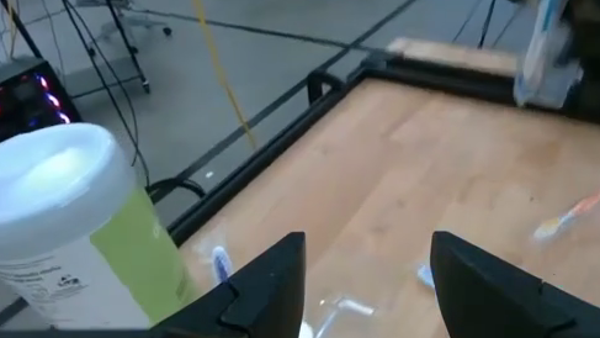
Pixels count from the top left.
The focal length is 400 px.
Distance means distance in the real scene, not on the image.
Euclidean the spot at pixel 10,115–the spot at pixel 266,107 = 4.3 ft
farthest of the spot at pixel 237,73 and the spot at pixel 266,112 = the spot at pixel 237,73
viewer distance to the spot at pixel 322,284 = 1.4 ft
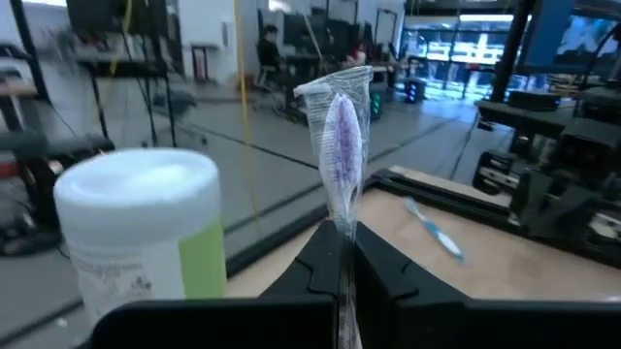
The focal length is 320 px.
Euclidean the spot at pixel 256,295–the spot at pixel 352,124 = 1.2 ft
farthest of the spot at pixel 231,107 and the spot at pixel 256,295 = the spot at pixel 231,107
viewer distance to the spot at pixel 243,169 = 10.2 ft
